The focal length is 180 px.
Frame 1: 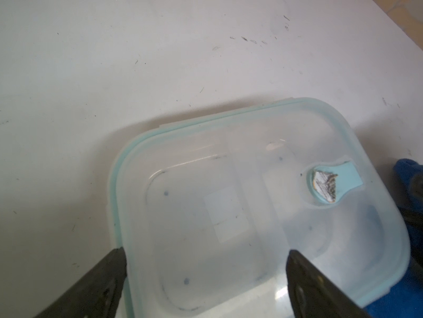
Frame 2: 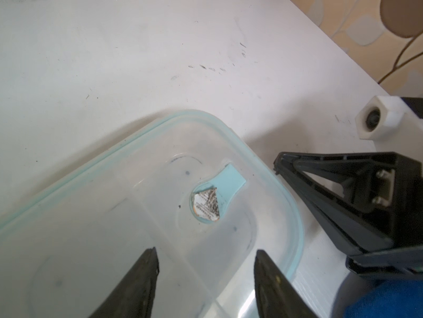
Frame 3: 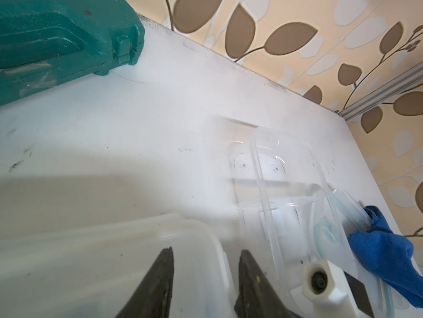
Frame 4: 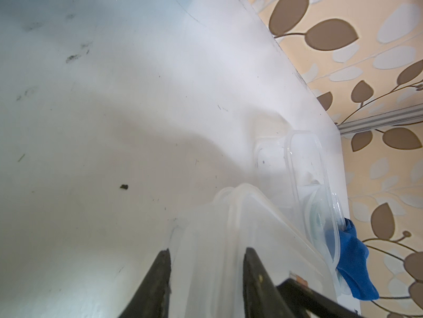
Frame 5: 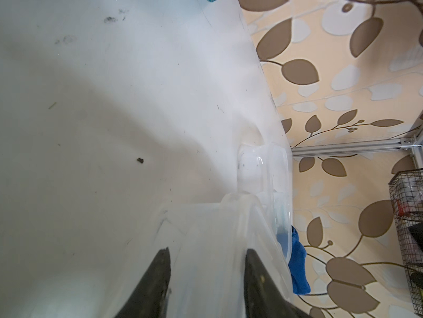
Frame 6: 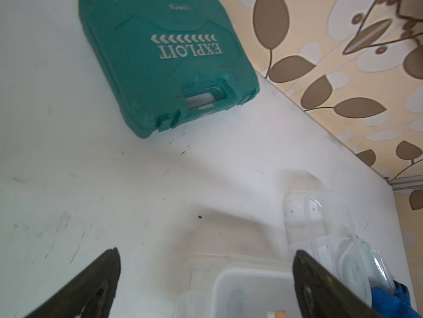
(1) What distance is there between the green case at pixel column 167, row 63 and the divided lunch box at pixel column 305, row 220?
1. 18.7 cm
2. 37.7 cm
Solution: 2
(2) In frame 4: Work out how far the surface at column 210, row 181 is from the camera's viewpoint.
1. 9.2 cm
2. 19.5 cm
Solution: 2
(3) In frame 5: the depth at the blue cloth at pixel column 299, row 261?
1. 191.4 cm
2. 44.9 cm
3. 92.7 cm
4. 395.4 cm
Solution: 2
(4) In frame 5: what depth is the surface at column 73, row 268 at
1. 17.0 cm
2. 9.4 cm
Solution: 2
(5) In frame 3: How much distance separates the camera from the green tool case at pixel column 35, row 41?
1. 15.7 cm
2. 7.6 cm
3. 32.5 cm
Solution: 1
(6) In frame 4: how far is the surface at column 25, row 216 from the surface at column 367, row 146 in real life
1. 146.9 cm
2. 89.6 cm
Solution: 2
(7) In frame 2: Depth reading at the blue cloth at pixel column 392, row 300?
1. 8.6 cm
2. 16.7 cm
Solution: 2
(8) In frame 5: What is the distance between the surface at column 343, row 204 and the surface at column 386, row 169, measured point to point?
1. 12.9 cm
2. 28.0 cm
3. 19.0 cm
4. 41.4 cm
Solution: 3
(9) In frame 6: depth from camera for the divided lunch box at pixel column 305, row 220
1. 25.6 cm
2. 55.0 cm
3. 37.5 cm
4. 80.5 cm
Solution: 3
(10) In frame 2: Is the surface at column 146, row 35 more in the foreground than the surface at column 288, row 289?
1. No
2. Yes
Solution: 1
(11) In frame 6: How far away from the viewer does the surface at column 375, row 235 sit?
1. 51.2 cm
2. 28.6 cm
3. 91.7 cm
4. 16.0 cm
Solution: 1
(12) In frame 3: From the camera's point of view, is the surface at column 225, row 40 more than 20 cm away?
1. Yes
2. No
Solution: 1
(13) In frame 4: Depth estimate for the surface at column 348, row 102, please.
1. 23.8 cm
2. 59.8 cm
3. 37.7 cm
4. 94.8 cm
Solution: 2
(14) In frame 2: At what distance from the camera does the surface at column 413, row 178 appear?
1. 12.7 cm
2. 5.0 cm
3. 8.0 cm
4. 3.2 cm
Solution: 1
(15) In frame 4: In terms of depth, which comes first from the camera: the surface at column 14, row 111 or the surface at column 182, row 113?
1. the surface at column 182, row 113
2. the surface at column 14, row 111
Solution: 2
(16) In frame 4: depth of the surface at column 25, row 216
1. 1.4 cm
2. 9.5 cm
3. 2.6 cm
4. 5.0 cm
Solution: 2
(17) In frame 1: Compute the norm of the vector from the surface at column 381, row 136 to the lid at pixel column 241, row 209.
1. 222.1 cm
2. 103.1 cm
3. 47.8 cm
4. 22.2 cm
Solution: 4
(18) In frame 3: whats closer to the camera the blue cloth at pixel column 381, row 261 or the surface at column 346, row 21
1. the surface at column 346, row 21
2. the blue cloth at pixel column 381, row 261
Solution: 2
